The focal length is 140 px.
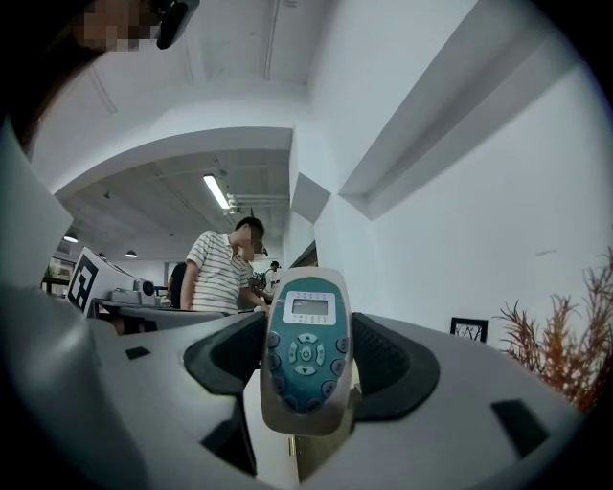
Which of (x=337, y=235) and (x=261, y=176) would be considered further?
(x=261, y=176)

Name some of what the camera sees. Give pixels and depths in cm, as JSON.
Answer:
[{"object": "remote control", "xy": [306, 336], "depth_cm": 8.0}]

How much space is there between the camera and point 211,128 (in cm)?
77.0

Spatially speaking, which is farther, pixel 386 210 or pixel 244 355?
pixel 386 210

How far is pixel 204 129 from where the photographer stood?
2.487 ft

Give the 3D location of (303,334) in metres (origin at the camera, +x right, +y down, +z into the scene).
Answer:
(-0.003, 0.056, 0.081)

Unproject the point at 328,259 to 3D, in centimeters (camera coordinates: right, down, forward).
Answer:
(10.7, 8.8, 78.2)

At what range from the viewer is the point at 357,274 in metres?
0.600

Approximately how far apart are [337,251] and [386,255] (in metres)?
0.220

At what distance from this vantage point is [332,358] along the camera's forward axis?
0.232 ft

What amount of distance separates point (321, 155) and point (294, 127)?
0.365m

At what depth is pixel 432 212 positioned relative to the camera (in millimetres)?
370

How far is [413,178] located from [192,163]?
3.211 metres

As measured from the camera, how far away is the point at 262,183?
2.854 meters

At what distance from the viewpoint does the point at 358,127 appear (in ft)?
1.488

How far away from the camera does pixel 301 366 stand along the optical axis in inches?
2.67

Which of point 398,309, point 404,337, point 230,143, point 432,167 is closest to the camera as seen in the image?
point 404,337

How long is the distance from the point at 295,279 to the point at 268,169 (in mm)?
2908
